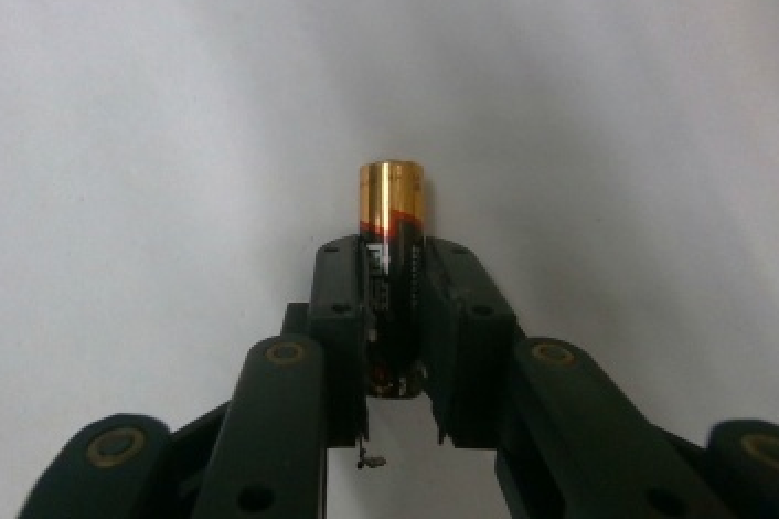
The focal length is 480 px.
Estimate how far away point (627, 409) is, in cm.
5.8
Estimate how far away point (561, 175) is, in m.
0.115
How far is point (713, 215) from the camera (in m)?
0.115
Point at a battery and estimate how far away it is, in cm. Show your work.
Location: (391, 177)
Edge pixels: (392, 162), (392, 396)
Span in the image = 396 - 162 = 234 px
Physical span: about 4.2 cm
Depth = focal length * physical span / span in the image = 480 * 4.2 / 234 = 8.6 cm
